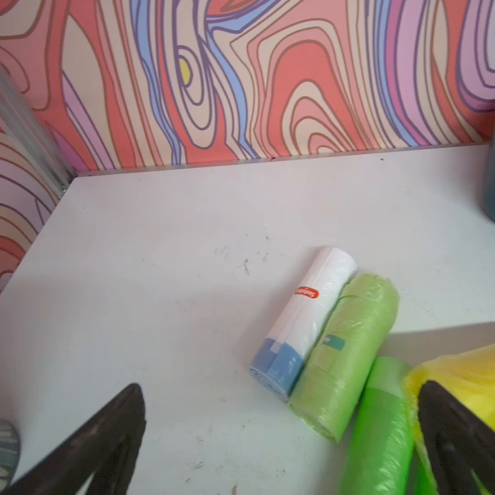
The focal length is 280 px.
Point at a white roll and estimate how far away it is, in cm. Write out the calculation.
Position in the image: (308, 309)
Edge pixels: (283, 310), (321, 330)
Apparent size = √((321 - 283)² + (330 - 310)²) = 43 px
Real size ≈ 3.9 cm
Depth = focal length · real size / apparent size = 280 · 3.9 / 43 = 25.4 cm
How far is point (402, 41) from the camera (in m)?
0.404
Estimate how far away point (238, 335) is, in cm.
29.1
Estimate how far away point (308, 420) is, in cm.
22.0
